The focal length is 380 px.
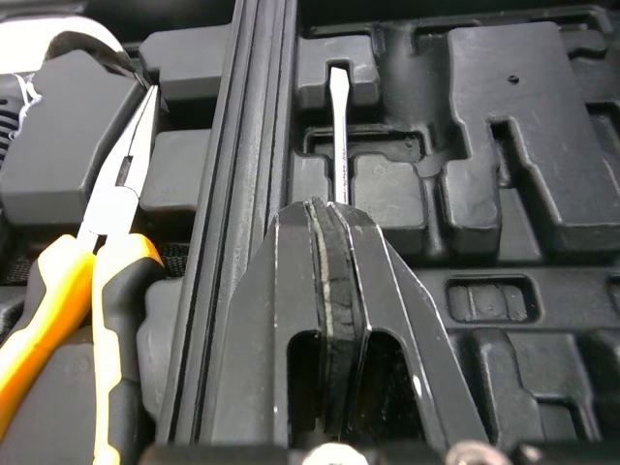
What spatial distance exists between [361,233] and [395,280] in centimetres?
1.2

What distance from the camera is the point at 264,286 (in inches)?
2.49

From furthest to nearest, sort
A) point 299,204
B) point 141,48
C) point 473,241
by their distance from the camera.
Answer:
point 141,48 → point 473,241 → point 299,204

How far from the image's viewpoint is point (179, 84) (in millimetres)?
149

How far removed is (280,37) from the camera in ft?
0.492

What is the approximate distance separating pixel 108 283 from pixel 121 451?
4.5 cm

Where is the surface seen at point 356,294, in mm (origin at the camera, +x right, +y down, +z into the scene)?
(7, 10, 62)

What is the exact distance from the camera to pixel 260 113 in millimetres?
133

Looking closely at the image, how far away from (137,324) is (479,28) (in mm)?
164

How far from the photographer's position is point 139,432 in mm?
93

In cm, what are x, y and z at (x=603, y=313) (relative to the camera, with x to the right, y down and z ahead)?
(8.1, 2.3, 10.4)

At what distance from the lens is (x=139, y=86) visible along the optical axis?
0.151m

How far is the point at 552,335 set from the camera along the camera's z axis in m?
0.102

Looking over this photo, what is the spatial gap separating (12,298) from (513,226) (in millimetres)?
164

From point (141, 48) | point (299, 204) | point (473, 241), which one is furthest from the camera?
point (141, 48)

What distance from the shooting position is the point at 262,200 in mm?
116

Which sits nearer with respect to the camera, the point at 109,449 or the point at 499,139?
the point at 109,449

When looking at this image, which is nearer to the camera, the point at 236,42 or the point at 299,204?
the point at 299,204

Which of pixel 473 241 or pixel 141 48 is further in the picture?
pixel 141 48

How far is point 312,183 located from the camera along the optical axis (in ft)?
0.410

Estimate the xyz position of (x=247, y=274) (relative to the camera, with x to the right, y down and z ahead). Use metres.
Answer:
(-0.011, 0.008, 0.065)

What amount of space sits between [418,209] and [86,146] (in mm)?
119

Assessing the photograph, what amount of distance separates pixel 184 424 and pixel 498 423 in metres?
0.075
